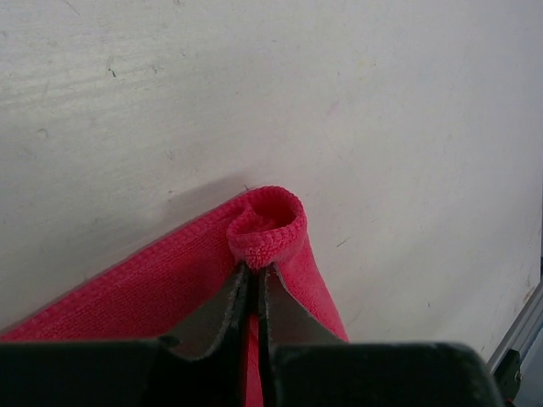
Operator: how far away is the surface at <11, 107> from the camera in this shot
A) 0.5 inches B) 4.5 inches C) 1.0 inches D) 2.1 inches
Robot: B) 4.5 inches
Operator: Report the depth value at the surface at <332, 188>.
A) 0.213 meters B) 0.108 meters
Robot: A) 0.213 meters
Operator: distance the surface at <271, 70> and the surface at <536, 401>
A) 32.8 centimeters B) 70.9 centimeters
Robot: B) 70.9 centimeters
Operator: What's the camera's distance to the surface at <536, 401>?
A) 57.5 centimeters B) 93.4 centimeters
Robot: A) 57.5 centimeters
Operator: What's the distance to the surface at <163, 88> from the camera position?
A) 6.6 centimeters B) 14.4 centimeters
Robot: B) 14.4 centimeters
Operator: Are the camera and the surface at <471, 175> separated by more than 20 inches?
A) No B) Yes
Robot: A) No
